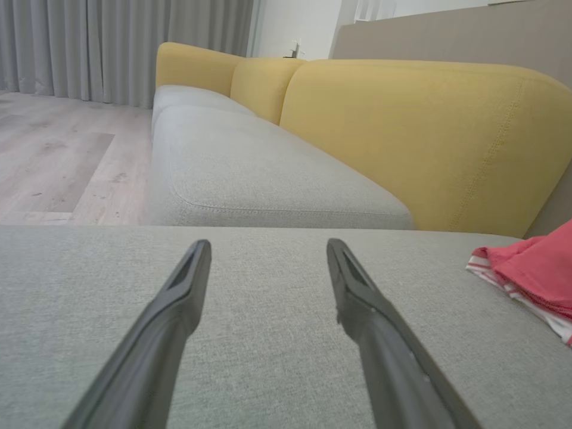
### Can you measure the point at (203, 83) to the point at (431, 103) (mm)? Digits only.
2172

### The point at (360, 323) from the point at (487, 163), distance (mm)? Digits only.
679

### How far off is the point at (373, 92) from the point at (0, 92) (mm)? Digits only.
3356

### How much farther than the point at (360, 323) is the point at (0, 92) from the camera (mm)? Digits only.
2366

### So is the point at (48, 202) further from the camera than 1500 millimetres, would you say? Answer yes or no.
No.

### Say the depth of the point at (487, 163). Use mm. Digits only.
615

### Work out how far the point at (431, 103) is from the camera's viewpoint. Use mm. Digits only.
717

### Guess how far the point at (373, 92) is from the lens. Use mm. Digits only.
906

